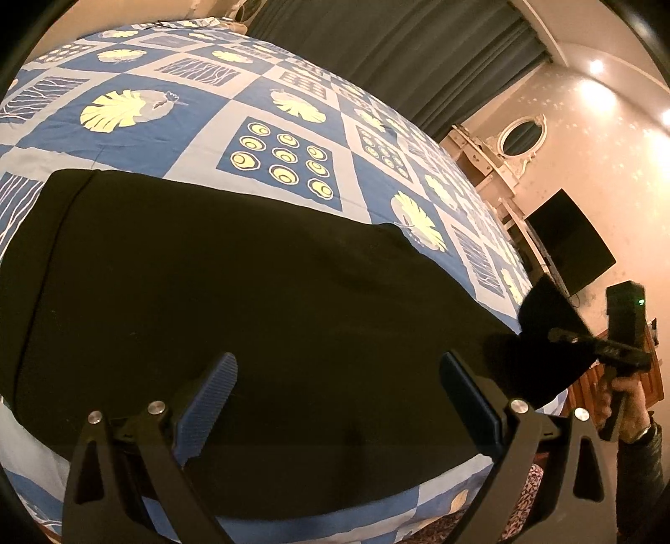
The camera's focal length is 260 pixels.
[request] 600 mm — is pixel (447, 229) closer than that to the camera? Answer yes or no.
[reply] Yes.
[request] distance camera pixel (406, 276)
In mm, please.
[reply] It's about 236 mm away.
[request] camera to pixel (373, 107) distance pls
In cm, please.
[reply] Estimated at 94.3 cm.
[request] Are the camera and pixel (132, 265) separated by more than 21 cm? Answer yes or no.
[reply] No.
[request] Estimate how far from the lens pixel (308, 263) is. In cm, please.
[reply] 17.4 cm.
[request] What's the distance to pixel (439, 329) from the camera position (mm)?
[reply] I'd estimate 217 mm.
